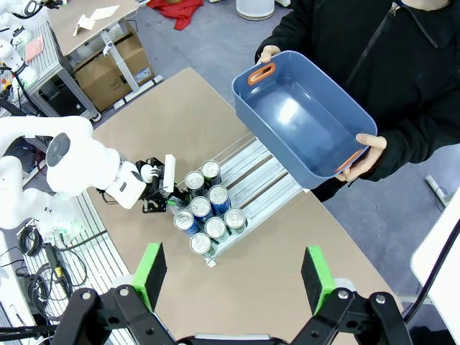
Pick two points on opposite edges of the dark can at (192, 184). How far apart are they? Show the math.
Real span ≈ 4.8 cm
Edges: (186, 186), (203, 182)
Span in pixels = sqrt((203 - 186)^2 + (186 - 182)^2) = 17 px
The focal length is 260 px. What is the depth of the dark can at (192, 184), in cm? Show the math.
Depth = focal length * real span / span in pixels = 260 * 4.8 / 17 = 73.4 cm
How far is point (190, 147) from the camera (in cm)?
85.7
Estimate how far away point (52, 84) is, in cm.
183.1
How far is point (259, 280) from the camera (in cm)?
69.6
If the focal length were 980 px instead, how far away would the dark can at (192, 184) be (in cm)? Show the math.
Depth = focal length * real span / span in pixels = 980 * 4.8 / 17 = 276.7 cm
